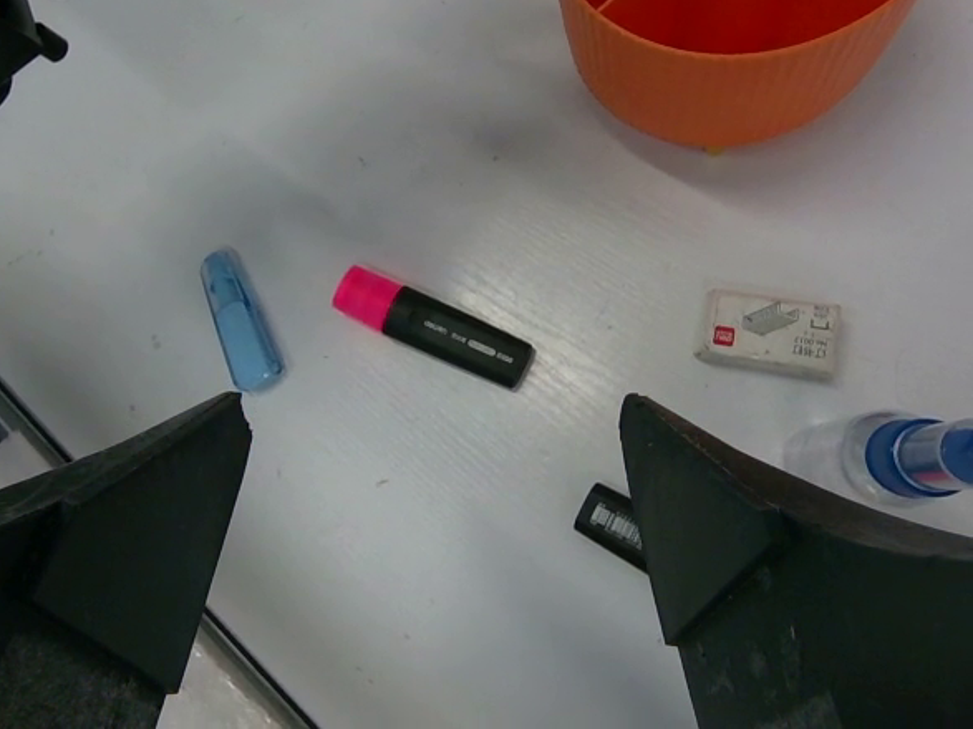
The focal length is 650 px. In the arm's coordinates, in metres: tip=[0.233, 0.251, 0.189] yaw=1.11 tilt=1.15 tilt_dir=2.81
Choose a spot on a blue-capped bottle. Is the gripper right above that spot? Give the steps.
Blue-capped bottle: at (894, 456)
Spot straight below the gripper: (546, 456)
Offset right in the picture ≈ 0.114 m
Offset up in the picture ≈ -0.008 m
Picture right, in the arm's axes = (cos(yaw), sin(yaw)) = (cos(1.11), sin(1.11)) = (0.445, 0.896)
Picture up, in the arm's axes = (-sin(yaw), cos(yaw)) = (-0.896, 0.445)
Move = offset right * picture right + offset up * picture up = 0.114 * (0.445, 0.896) + (-0.008) * (-0.896, 0.445) = (0.058, 0.099) m
New position = tip + move = (0.233, 0.251) + (0.058, 0.099) = (0.291, 0.350) m
Distance to move = sqrt(0.058^2 + 0.099^2) = 0.115 m
Lined up (within 0.02 m)? 0.115 >= 0.02, so no
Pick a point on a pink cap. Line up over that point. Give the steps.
Pink cap: at (367, 294)
Spot straight below the gripper: (546, 456)
Offset right in the picture ≈ -0.085 m
Offset up in the picture ≈ 0.082 m
Picture right, in the arm's axes = (cos(yaw), sin(yaw)) = (cos(1.11), sin(1.11)) = (0.445, 0.896)
Picture up, in the arm's axes = (-sin(yaw), cos(yaw)) = (-0.896, 0.445)
Move = offset right * picture right + offset up * picture up = -0.085 * (0.445, 0.896) + 0.082 * (-0.896, 0.445) = (-0.111, -0.040) m
New position = tip + move = (0.233, 0.251) + (-0.111, -0.040) = (0.122, 0.211) m
Distance to move = sqrt((-0.111)^2 + (-0.040)^2) = 0.118 m
Lined up before moving (within 0.02 m)? 0.118 >= 0.02, so no
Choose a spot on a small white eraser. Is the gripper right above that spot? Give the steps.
Small white eraser: at (761, 332)
Spot straight below the gripper: (546, 456)
Offset right in the picture ≈ 0.098 m
Offset up in the picture ≈ 0.050 m
Picture right, in the arm's axes = (cos(yaw), sin(yaw)) = (cos(1.11), sin(1.11)) = (0.445, 0.896)
Picture up, in the arm's axes = (-sin(yaw), cos(yaw)) = (-0.896, 0.445)
Move = offset right * picture right + offset up * picture up = 0.098 * (0.445, 0.896) + 0.050 * (-0.896, 0.445) = (-0.001, 0.110) m
New position = tip + move = (0.233, 0.251) + (-0.001, 0.110) = (0.232, 0.361) m
Distance to move = sqrt((-0.001)^2 + 0.110^2) = 0.110 m
Lined up (within 0.02 m)? 0.110 >= 0.02, so no
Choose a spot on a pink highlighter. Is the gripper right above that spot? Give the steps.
Pink highlighter: at (396, 310)
Spot straight below the gripper: (546, 456)
Offset right in the picture ≈ -0.069 m
Offset up in the picture ≈ 0.071 m
Picture right, in the arm's axes = (cos(yaw), sin(yaw)) = (cos(1.11), sin(1.11)) = (0.445, 0.896)
Picture up, in the arm's axes = (-sin(yaw), cos(yaw)) = (-0.896, 0.445)
Move = offset right * picture right + offset up * picture up = -0.069 * (0.445, 0.896) + 0.071 * (-0.896, 0.445) = (-0.094, -0.030) m
New position = tip + move = (0.233, 0.251) + (-0.094, -0.030) = (0.139, 0.221) m
Distance to move = sqrt((-0.094)^2 + (-0.030)^2) = 0.099 m
Lined up (within 0.02 m)? 0.099 >= 0.02, so no
